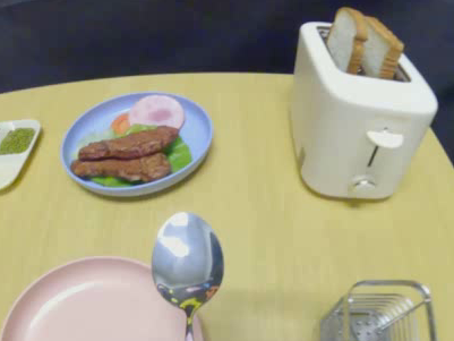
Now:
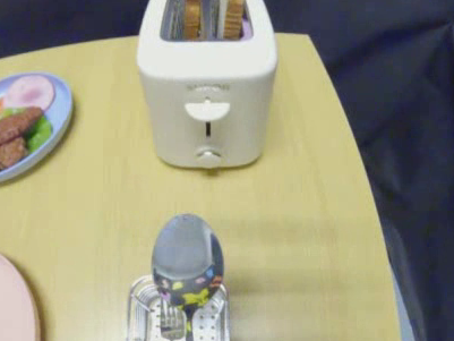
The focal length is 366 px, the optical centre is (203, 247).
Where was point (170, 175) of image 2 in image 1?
[316, 202]
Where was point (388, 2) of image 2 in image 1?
out of view
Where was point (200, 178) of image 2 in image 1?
[345, 208]
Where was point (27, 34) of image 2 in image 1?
[133, 59]
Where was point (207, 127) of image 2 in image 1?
[371, 157]
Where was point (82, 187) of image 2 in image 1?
[231, 208]
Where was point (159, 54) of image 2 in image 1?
[343, 82]
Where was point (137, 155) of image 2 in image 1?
[283, 183]
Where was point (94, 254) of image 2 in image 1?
[254, 274]
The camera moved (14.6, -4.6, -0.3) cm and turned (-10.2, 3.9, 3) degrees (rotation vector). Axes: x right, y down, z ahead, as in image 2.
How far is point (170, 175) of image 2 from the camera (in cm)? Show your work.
Match in image 1: (316, 202)
Lens distortion: too large to triangulate
Estimated depth ≈ 42.5 cm
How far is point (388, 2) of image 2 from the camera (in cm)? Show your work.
Match in image 1: out of view, so can't triangulate
Estimated depth ≈ 50.9 cm
